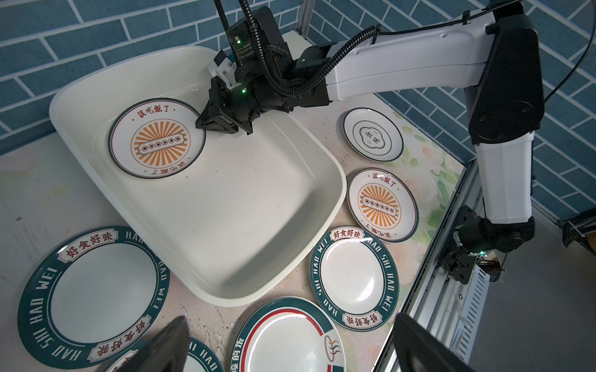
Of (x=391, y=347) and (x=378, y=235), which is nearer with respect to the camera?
(x=391, y=347)

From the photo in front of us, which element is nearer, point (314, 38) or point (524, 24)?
point (524, 24)

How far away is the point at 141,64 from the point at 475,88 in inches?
21.26

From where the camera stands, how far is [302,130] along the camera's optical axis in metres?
0.419

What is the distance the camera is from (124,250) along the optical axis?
13.50 inches

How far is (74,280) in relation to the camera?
31.5 centimetres

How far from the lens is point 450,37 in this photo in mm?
211

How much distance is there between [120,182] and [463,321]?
2.349 ft

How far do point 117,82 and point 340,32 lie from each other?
0.674 metres

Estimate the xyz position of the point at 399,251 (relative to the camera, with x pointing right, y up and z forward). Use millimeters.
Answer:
(247, -102, 470)

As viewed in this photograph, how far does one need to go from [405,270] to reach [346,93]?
36.8 cm

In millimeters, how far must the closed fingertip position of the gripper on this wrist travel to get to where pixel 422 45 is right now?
284

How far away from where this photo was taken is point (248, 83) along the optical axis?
0.338m

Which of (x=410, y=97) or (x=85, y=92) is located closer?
(x=85, y=92)

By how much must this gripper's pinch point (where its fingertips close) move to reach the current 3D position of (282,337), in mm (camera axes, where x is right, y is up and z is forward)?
(-12, -156, 252)

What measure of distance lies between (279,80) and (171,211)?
0.279 metres

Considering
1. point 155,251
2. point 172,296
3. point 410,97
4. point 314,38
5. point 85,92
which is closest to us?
point 155,251

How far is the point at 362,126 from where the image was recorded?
0.607 meters

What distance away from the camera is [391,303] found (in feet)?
1.321

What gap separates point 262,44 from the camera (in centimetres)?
29.4

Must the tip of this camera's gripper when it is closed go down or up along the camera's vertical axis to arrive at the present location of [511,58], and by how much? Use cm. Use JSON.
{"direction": "up", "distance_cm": 17.5}

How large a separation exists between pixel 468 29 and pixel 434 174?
0.468 m

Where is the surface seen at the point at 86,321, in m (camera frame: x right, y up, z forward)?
(-0.292, -0.158, 0.298)

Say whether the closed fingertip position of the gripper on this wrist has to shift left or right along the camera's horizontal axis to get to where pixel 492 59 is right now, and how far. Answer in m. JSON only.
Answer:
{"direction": "right", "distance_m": 0.192}

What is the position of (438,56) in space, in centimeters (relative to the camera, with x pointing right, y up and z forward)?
(15.8, 14.7, 22.3)

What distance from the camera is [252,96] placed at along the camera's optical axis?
0.343m

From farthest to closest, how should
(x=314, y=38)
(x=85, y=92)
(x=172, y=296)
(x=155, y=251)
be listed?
(x=314, y=38) > (x=85, y=92) > (x=172, y=296) > (x=155, y=251)
